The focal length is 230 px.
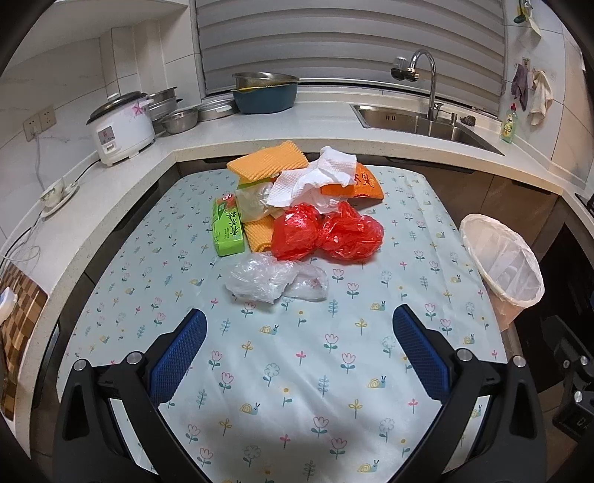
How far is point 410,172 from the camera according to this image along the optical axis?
1.707ft

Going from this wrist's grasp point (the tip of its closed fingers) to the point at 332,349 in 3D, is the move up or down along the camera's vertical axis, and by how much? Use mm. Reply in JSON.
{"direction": "down", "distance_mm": 84}

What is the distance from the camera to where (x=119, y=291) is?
299 millimetres

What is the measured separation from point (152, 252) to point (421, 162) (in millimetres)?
672

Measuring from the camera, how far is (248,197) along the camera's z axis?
34.1 centimetres

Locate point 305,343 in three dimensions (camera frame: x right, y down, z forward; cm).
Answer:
(0.9, 11.5, 23.9)

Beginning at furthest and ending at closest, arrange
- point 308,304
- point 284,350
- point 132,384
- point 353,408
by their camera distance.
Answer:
1. point 308,304
2. point 284,350
3. point 353,408
4. point 132,384

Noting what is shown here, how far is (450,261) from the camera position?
0.30 metres

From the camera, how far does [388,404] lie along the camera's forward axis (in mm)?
177

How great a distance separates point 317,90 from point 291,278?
0.98 metres

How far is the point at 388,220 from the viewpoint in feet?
1.26

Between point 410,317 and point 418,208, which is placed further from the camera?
point 418,208

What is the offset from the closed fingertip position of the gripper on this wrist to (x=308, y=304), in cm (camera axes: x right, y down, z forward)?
(1.3, 4.4, 14.6)

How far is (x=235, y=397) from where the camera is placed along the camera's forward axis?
193 mm

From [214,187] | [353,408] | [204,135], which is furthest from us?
[204,135]

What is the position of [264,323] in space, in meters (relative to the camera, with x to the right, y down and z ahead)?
(-0.039, 0.099, 0.259)

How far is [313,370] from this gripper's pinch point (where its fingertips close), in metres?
0.13

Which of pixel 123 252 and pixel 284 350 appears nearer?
pixel 284 350

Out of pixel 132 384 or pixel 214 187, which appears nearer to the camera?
pixel 132 384

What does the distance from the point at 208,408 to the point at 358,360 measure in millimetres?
172

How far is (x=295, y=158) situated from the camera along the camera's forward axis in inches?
14.52

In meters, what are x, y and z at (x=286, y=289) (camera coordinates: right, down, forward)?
(-0.015, 0.062, 0.291)

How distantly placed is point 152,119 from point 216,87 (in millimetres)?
413

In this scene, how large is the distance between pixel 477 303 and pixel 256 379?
30.7cm

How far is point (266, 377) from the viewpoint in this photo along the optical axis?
0.21 meters

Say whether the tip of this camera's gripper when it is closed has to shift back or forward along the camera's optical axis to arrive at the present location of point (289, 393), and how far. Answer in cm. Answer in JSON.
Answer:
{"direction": "forward", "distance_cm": 6.7}
